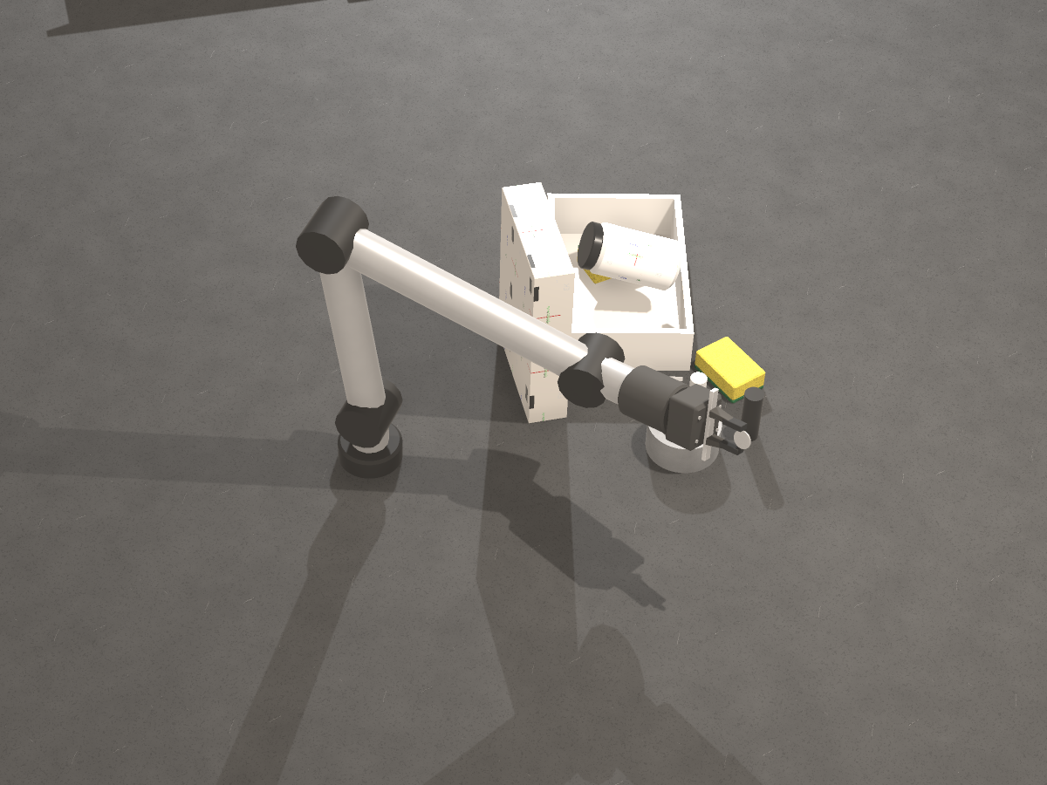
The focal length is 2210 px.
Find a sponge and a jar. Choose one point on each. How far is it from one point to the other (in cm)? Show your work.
Sponge: at (728, 369), depth: about 313.7 cm
Jar: at (630, 255), depth: about 315.8 cm
Offset in the image plane: about 21.4 cm
Depth offset = 315.8 - 313.7 = 2.1 cm
Distance = sqrt(offset in the image plane^2 + depth offset^2) = sqrt(21.4^2 + 2.1^2) = 21.5 cm
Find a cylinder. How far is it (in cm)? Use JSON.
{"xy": [752, 411], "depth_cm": 304.3}
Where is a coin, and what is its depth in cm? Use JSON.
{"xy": [742, 440], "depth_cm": 275.5}
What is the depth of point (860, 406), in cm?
314.1
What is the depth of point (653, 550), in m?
2.944
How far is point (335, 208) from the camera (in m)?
2.762
